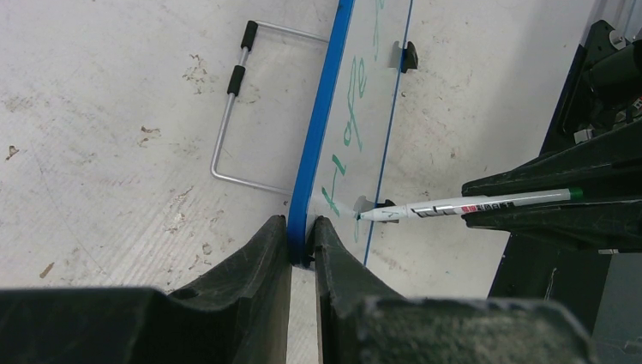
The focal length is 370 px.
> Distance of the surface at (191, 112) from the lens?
It's about 31.8 cm away.
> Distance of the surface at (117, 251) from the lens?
It's about 27.9 cm away.
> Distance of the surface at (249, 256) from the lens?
It's about 10.0 cm away.
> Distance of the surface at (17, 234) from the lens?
It's about 26.2 cm away.
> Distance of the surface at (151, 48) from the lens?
It's about 31.8 cm away.
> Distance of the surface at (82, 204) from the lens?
It's about 27.9 cm away.
